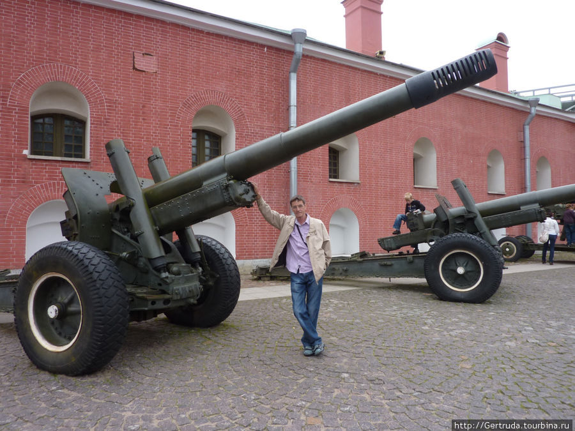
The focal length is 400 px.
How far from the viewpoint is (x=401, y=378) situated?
9.78ft

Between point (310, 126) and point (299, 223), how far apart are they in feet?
2.97

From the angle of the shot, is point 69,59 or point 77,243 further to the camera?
point 69,59

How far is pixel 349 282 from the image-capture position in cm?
827

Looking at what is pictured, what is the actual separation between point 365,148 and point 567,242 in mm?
7108

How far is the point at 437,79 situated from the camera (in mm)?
2980

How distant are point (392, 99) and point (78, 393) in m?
3.17

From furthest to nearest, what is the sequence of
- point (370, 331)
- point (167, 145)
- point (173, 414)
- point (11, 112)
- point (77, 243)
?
point (167, 145)
point (11, 112)
point (370, 331)
point (77, 243)
point (173, 414)

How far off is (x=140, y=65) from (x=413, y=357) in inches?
330

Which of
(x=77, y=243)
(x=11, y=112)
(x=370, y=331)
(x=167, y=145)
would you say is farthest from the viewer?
(x=167, y=145)

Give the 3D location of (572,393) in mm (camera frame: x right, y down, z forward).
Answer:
(1955, 1217, 2725)

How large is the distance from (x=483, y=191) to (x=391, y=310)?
36.3ft

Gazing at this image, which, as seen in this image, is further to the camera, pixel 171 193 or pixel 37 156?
pixel 37 156

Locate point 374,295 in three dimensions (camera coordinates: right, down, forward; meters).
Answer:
(1.43, 1.32, 6.51)

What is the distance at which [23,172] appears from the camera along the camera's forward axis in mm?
7730

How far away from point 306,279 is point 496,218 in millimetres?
5610

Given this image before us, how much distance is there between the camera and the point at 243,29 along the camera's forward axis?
32.4ft

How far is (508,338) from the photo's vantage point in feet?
13.1

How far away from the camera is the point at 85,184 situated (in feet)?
13.1

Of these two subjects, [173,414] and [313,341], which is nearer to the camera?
[173,414]

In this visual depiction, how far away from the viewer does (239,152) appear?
369cm

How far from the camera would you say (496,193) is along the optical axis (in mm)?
15078

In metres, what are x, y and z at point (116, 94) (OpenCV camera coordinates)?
(-3.71, -2.62, 8.64)
